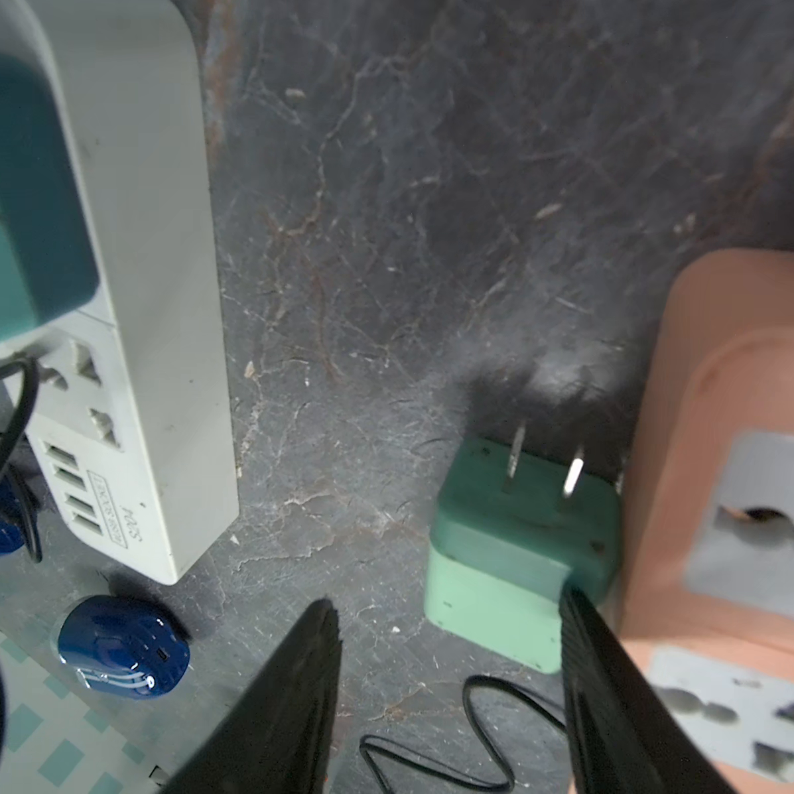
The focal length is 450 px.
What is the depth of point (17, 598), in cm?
35.9
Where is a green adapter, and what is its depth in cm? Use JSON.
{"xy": [525, 532], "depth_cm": 9.6}
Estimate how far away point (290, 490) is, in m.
0.160
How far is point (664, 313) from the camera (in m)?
0.089
